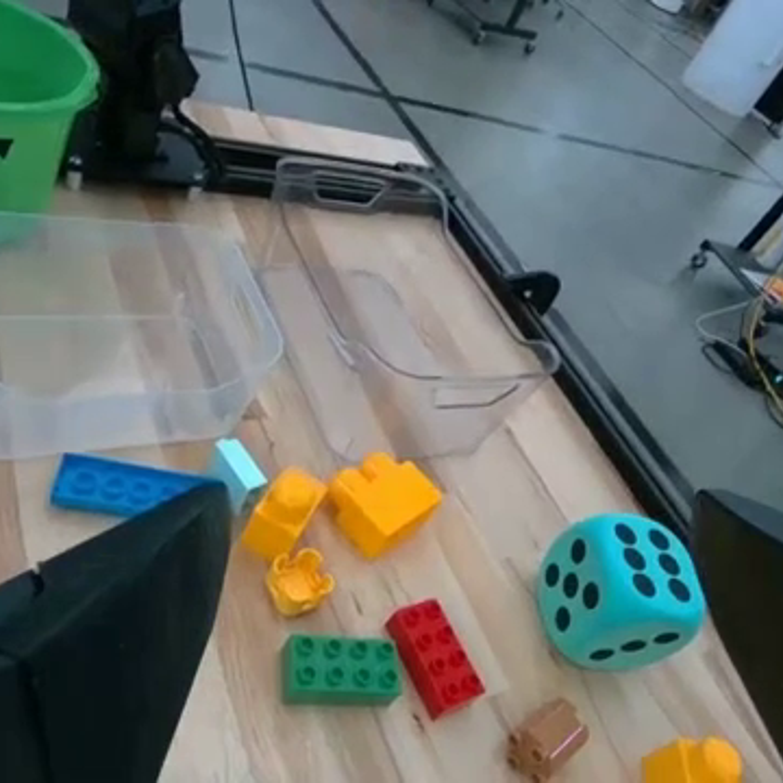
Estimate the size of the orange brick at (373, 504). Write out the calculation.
True size ≈ 6.7 cm
Endpoints: (346, 532), (412, 466)
Apparent size = sqrt((412 - 346)^2 + (532 - 466)^2) = 93 px
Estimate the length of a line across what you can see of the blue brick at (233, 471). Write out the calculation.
True size ≈ 4.7 cm
Endpoints: (215, 443), (255, 503)
Apparent size = sqrt((255 - 215)^2 + (503 - 443)^2) = 72 px
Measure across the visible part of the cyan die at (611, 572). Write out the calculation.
True size ≈ 10.5 cm
Endpoints: (594, 516), (639, 664)
Apparent size = sqrt((639 - 594)^2 + (664 - 516)^2) = 155 px
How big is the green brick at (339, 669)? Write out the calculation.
True size ≈ 6.6 cm
Endpoints: (283, 669), (396, 669)
Apparent size = 396 - 283 = 113 px
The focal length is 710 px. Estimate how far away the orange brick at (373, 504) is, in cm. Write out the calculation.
Depth = focal length * true size / apparent size = 710 * 6.7 / 93 = 51.2 cm
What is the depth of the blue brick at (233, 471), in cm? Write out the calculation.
Depth = focal length * true size / apparent size = 710 * 4.7 / 72 = 46.3 cm
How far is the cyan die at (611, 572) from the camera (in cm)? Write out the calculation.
Depth = focal length * true size / apparent size = 710 * 10.5 / 155 = 48.1 cm
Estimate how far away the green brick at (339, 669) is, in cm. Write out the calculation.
Depth = focal length * true size / apparent size = 710 * 6.6 / 113 = 41.5 cm
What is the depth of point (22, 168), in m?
0.481
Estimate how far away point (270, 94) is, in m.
3.233
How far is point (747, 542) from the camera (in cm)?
9.2
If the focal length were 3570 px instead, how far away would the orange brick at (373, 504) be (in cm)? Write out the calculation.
Depth = focal length * true size / apparent size = 3570 * 6.7 / 93 = 257.2 cm
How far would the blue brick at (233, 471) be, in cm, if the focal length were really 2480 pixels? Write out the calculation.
Depth = focal length * true size / apparent size = 2480 * 4.7 / 72 = 161.9 cm
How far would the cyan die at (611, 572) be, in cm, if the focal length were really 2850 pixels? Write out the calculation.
Depth = focal length * true size / apparent size = 2850 * 10.5 / 155 = 193.1 cm
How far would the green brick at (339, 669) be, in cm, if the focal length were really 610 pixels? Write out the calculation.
Depth = focal length * true size / apparent size = 610 * 6.6 / 113 = 35.6 cm
